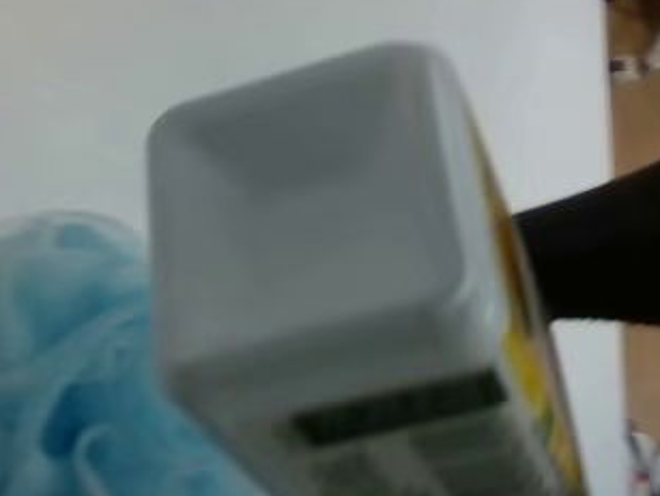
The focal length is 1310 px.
<question>Distance of the spot at pixel <69, 441> from the lens in m?</question>
<answer>0.373m</answer>
<question>I want the depth gap: how far behind the spot at pixel <13, 321> is the spot at pixel <646, 3> in m?</question>
<answer>3.269m</answer>
<question>which of the spot at pixel <119, 451> and the spot at pixel <121, 93> does the camera see from farther away</question>
<answer>the spot at pixel <121, 93></answer>
<question>Work out how far the spot at pixel <104, 151> is from the spot at pixel <69, 441>. Answer in m.</question>
<answer>0.178m</answer>
